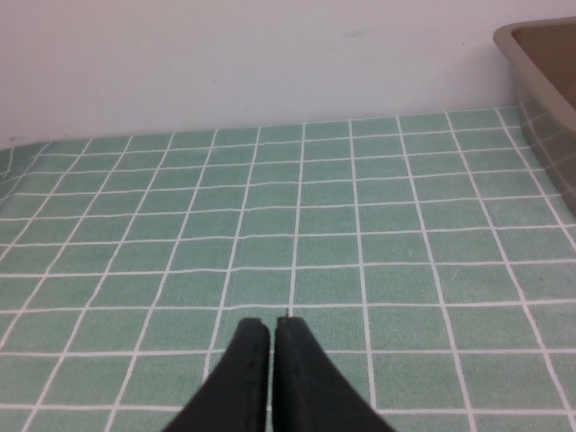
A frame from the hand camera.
how far the surface at (x=91, y=218) from the surface at (x=432, y=102)
Roughly is fine.
354 mm
Is the surface at (x=464, y=21) located more distant from the camera compared to the surface at (x=233, y=371)?
yes
Which sits in front relative to the camera, the surface at (x=69, y=24) or the surface at (x=557, y=290)?
the surface at (x=557, y=290)
What's the distance to the surface at (x=91, y=218) from the camera position? Roughly is fine.
459 mm
What's the range from the camera to the surface at (x=432, y=102)? Roughly is fine.
564 mm
Work out how far the surface at (x=557, y=290) is from the surface at (x=464, y=21). Roughly is fine.
281 mm
distance from the surface at (x=69, y=24) to the surface at (x=65, y=178)? Roughly is fine.
150 mm
Find the depth of the surface at (x=65, y=178). Roughly is fine.
519 mm
